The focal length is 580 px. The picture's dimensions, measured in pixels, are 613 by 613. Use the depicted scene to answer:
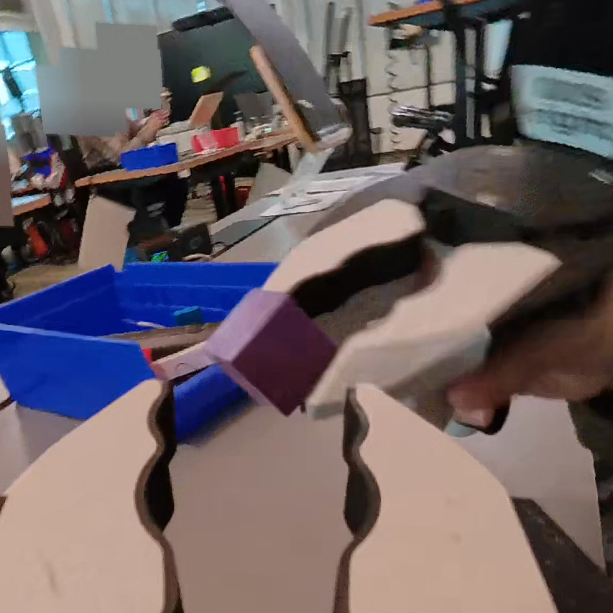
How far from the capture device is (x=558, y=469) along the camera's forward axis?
15.31 inches

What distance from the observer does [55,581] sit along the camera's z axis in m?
0.068

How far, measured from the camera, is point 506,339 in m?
0.179

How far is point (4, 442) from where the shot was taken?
0.537 meters

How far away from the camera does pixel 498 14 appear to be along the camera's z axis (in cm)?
293.8

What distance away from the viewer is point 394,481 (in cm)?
9.2

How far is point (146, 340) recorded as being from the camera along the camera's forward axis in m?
0.576

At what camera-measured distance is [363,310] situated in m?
0.229

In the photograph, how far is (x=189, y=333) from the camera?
0.577 metres
